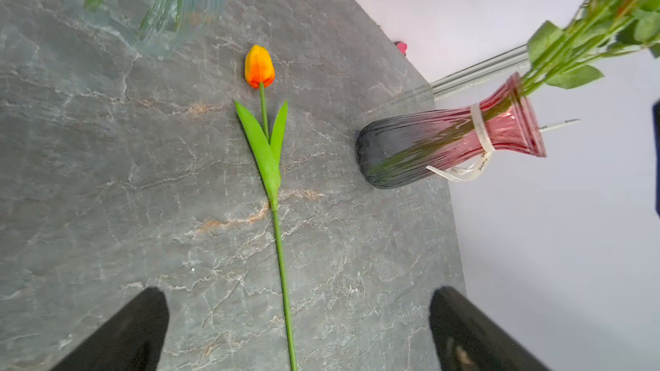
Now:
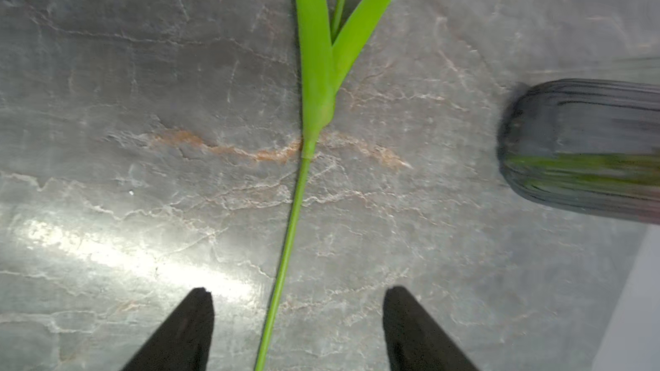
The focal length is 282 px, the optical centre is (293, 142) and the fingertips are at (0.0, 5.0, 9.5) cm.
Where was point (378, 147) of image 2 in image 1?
[305, 190]
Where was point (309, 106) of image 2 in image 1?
[268, 181]
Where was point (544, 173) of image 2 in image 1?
[385, 171]
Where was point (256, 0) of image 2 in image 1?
[224, 136]
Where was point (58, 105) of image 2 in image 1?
[144, 231]
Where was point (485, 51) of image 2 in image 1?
[332, 121]
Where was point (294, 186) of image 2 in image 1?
[273, 230]
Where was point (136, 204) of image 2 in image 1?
[197, 275]
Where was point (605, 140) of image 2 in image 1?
[401, 144]
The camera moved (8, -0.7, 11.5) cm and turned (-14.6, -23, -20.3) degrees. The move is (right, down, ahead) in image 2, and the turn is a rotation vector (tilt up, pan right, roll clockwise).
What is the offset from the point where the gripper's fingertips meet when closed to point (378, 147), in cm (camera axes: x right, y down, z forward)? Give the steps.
Match in image 1: (305, 190)
Lens distortion: small
Corrected for the turn = (305, 190) rotated by (14.6, 23, 20.3) degrees = (418, 142)
Shift in x = 418 - 378 = 40 px
Pixels from centre = 418 - 293 = 125 px
Depth = (focal length * move right - pixels from centre * move ahead) / shift = (282 * 8 - 125 * 11.5) / 40 = (2256 - 1437.5) / 40 = 818.5 / 40 = 20.5 cm
Right of the camera = (x - centre x) * depth / focal length = (378 - 293) * 20.5 / 282 = 6.2 cm
Down from the camera = (y - centre y) * depth / focal length = (147 - 142) * 20.5 / 282 = 0.4 cm
Offset = (right, down, depth) - fingertips = (6.2, 0.4, 20.5) - (0.0, 5.0, 9.5) = (6.2, -4.6, 11.0) cm
Would closing now pinch that exact spot? no
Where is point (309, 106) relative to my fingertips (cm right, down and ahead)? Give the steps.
Match in image 1: (268, 181)
Lens distortion: small
Corrected for the turn = (268, 181) rotated by (14.6, 23, 20.3) degrees = (383, 119)
Shift in x = 383 - 309 = 74 px
Pixels from centre = 383 - 293 = 90 px
Depth = (focal length * move right - pixels from centre * move ahead) / shift = (282 * 8 - 90 * 11.5) / 74 = (2256 - 1035) / 74 = 1221 / 74 = 16.5 cm
Right of the camera = (x - centre x) * depth / focal length = (309 - 293) * 16.5 / 282 = 0.9 cm
Down from the camera = (y - centre y) * depth / focal length = (106 - 142) * 16.5 / 282 = -2.1 cm
Offset = (right, down, depth) - fingertips = (0.9, -2.1, 16.5) - (0.0, 5.0, 9.5) = (0.9, -7.1, 7.0) cm
Would closing now pinch that exact spot? no
